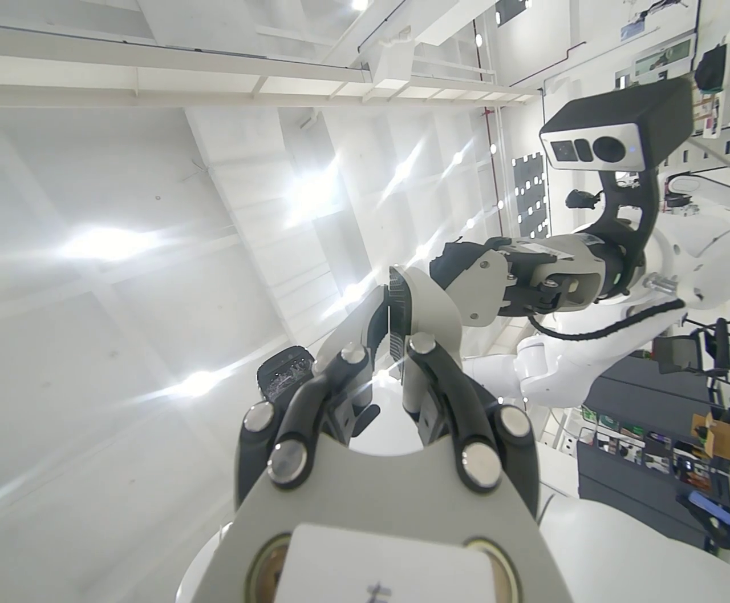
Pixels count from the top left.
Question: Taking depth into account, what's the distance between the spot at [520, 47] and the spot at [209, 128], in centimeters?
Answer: 566.9

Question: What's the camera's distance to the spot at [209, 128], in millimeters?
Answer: 2210

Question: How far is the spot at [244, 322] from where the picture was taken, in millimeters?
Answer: 2738

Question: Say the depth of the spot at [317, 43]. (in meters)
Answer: 2.907

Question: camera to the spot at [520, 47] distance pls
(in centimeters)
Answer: 475.3

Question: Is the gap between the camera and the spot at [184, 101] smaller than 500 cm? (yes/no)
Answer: Yes

